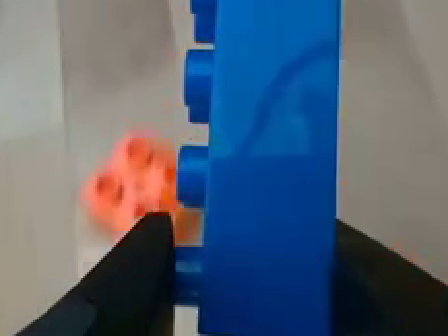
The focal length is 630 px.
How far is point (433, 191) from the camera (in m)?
0.219
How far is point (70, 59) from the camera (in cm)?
25.8
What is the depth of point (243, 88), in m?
0.096
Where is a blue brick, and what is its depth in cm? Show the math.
Pixel: (266, 175)
Opposite edges: (209, 130), (337, 134)
Apparent size = sqrt((337 - 209)^2 + (134 - 130)^2) = 128 px
Physical size: about 1.9 cm
Distance from the camera = focal length * physical size / apparent size = 630 * 1.9 / 128 = 9.4 cm
